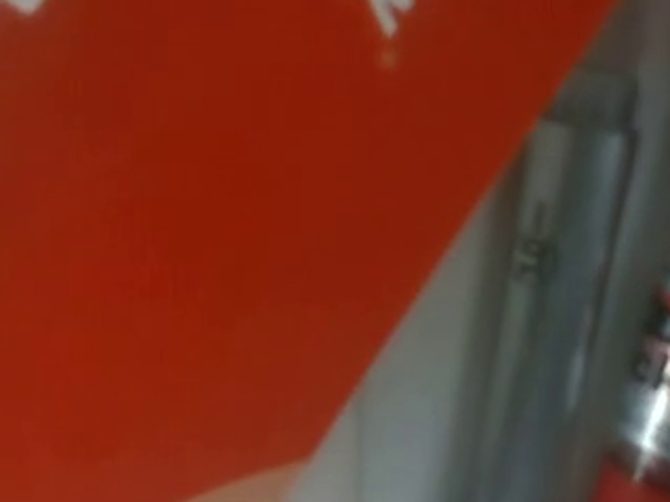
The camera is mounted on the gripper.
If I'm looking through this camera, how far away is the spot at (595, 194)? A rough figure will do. 11 centimeters, roughly.
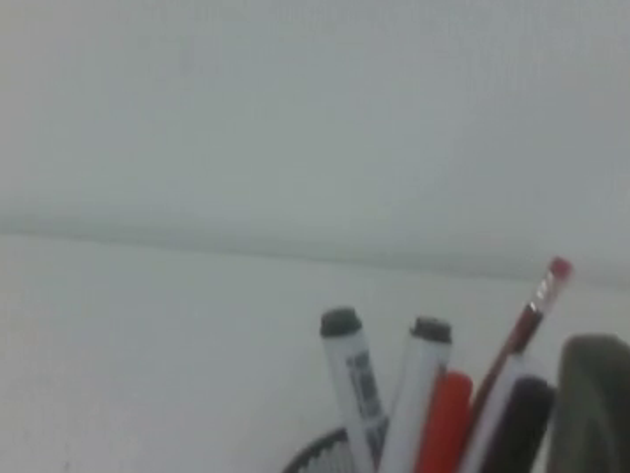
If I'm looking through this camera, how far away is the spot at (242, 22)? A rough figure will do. 58 centimeters, roughly.
